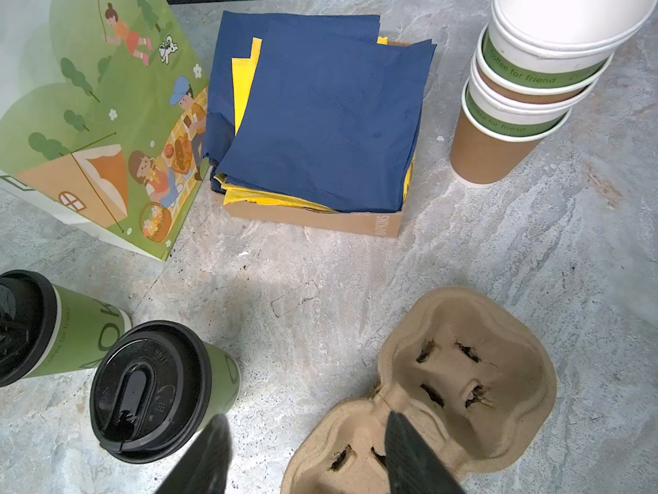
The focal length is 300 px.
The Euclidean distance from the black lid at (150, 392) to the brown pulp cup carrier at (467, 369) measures 24.4 centimeters.
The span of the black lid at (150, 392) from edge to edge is 8.2 centimeters.
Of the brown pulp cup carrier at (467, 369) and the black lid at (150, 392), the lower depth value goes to the black lid.
